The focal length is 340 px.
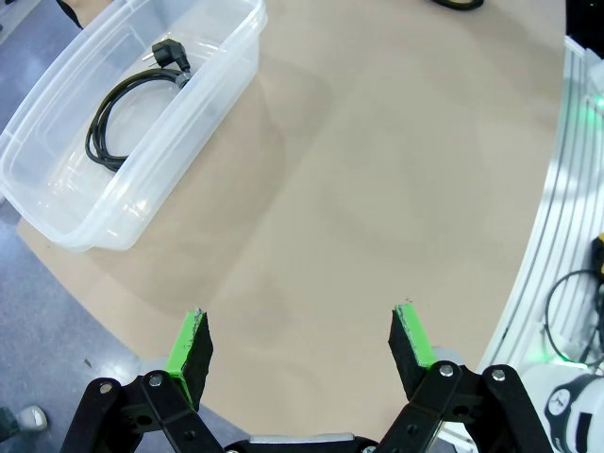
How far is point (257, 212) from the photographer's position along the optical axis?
0.365 m

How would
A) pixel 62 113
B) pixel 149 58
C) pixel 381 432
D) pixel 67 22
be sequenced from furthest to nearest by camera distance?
pixel 67 22, pixel 149 58, pixel 62 113, pixel 381 432

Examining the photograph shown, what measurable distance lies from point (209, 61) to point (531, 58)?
0.514m

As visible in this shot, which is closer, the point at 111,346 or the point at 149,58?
the point at 149,58

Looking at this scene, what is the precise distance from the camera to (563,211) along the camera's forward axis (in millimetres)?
513

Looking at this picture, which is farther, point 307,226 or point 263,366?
point 307,226

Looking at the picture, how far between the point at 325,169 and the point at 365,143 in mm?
59

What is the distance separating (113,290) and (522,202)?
0.501 metres

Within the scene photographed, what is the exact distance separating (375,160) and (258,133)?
0.140 metres

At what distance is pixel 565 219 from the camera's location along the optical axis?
1.671 ft

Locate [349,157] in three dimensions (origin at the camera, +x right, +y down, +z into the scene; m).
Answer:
(0.056, -0.086, 0.380)

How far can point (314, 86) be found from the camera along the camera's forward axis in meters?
0.406

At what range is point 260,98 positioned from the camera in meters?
0.402

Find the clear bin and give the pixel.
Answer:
[203, 113]

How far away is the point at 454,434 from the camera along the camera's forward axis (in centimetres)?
34.9

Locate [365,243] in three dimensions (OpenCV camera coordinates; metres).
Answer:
(0.069, 0.011, 0.355)

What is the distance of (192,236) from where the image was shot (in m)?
0.360

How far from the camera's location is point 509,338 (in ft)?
1.522
